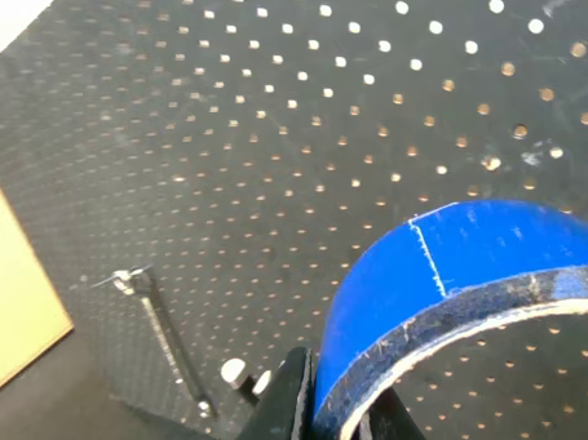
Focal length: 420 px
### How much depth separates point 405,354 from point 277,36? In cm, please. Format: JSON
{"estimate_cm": 18.5}

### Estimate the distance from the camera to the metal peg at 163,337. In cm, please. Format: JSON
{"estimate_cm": 49.9}

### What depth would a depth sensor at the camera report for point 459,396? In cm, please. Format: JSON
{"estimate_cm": 27.5}

